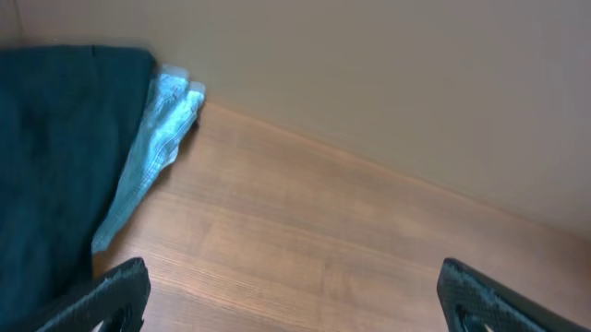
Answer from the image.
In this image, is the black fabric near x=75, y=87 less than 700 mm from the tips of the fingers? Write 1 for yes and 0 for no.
1
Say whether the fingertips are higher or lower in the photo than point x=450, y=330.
higher
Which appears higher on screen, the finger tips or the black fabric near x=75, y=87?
the black fabric near x=75, y=87
